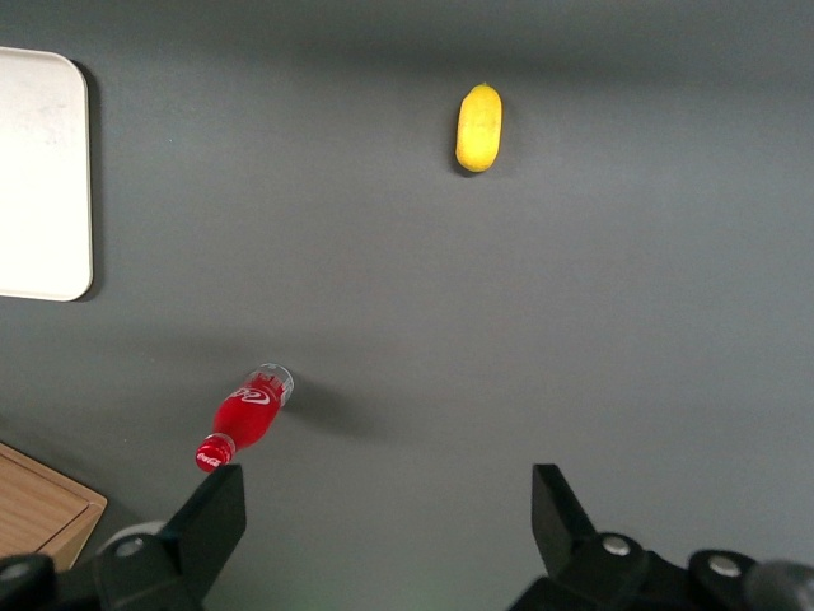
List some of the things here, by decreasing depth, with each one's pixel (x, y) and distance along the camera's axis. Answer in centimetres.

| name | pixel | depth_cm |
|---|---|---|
| wooden box | [42, 509] | 55.9 |
| white tray | [46, 242] | 55.8 |
| yellow toy fruit | [480, 120] | 49.9 |
| red coca-cola bottle | [244, 416] | 46.9 |

